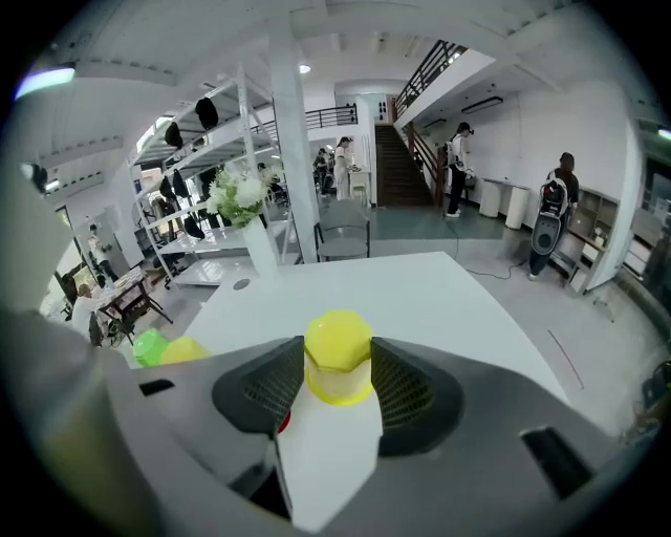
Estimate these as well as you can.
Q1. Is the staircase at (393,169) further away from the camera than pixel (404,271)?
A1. yes

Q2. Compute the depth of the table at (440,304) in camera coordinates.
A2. about 32.2 cm

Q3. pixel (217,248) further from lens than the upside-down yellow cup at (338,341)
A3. yes

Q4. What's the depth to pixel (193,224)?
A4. about 114.6 cm

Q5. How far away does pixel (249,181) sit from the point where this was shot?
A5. about 32.0 cm

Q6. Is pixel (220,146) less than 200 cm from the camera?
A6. yes

